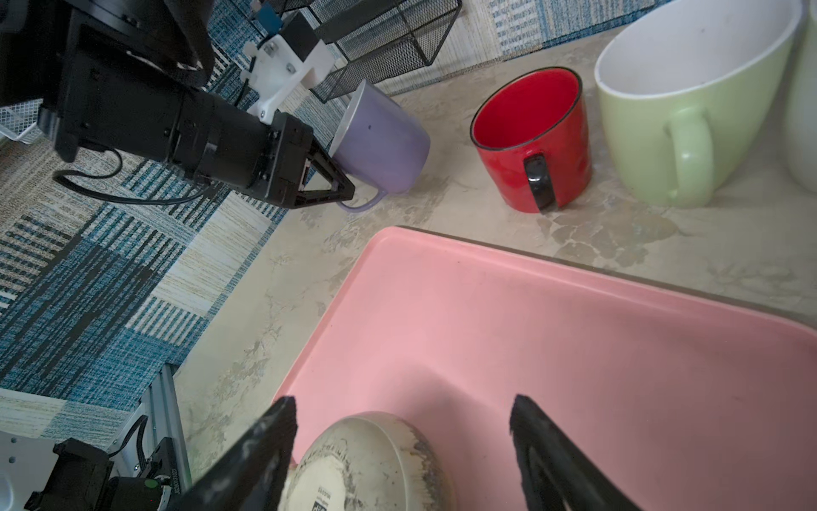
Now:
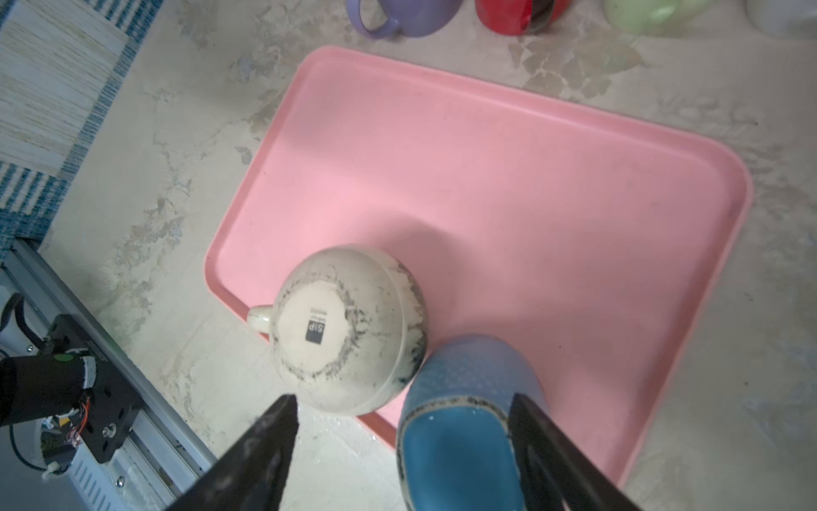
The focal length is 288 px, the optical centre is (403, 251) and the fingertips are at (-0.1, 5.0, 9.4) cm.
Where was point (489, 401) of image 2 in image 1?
out of view
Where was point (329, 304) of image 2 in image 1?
[334, 486]
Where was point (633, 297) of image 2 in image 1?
out of view
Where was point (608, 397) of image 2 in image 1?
out of view
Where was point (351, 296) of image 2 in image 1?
[353, 481]
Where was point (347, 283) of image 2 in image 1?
[352, 465]
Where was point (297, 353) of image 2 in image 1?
out of view
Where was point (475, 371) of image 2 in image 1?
out of view
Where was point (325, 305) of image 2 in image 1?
[330, 486]
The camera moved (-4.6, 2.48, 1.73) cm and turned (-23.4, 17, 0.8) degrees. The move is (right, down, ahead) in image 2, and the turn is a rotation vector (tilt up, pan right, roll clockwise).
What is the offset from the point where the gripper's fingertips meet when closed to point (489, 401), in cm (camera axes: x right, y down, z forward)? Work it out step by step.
In image 1: out of view, so can't triangulate
Depth ≈ 10.9 cm
Right of the camera ≈ 3.3 cm
Down from the camera ≈ 5.3 cm
Offset = (right, down, depth) - fingertips = (3.3, 5.3, 10.9) - (-0.1, 5.0, 9.4) = (3.4, 0.3, 1.5) cm
Between the fingers? maybe
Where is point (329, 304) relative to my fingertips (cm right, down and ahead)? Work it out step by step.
In image 1: (334, 486)
Lens distortion: small
With the camera's turn undone = (334, 486) rotated by (23.4, -17, -0.8) degrees = (262, 347)
Shift in x = 262 - 329 = -67 px
Pixels from centre = 262 - 403 = -141 px
Depth = (focal length · move right - pixels from centre · move ahead) / shift = (288 · (-4.6) - (-141) · 1.73) / (-67) = (-1324.8 - (-243.93)) / (-67) = -1080.87 / (-67) = 16.1 cm
Right of the camera ≈ -4.1 cm
Down from the camera ≈ 2.7 cm
Offset = (right, down, depth) - fingertips = (-4.1, 2.7, 16.1) - (-0.1, 5.0, 9.4) = (-4.0, -2.3, 6.7) cm
Between the fingers? no
